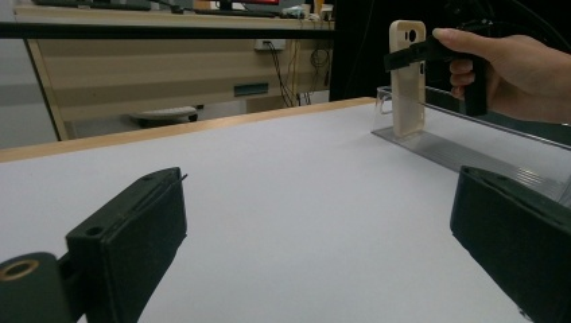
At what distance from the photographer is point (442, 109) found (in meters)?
0.43

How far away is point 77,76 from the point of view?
117.9cm

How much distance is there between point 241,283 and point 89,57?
1331 mm

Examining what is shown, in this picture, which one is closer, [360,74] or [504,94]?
[504,94]

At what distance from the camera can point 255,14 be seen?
1643 mm

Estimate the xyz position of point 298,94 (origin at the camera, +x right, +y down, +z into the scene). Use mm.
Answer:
(81, -404, 1789)

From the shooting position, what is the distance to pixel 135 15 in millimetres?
1168

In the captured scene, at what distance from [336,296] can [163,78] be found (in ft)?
4.56

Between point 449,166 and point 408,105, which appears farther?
point 408,105

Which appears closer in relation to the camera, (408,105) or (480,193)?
(480,193)

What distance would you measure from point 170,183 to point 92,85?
1.42 metres

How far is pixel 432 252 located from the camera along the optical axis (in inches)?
9.48

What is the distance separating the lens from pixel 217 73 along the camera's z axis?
4.842 ft

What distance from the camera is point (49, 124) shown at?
1.17 m

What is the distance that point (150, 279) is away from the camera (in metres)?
0.07

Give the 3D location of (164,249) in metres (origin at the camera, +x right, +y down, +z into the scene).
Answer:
(-0.032, 0.024, 0.078)

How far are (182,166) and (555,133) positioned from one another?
0.43m

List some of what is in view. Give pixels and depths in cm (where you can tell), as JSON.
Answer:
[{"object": "clear acrylic stand", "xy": [465, 144]}, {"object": "case", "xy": [408, 77], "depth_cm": 43.2}]
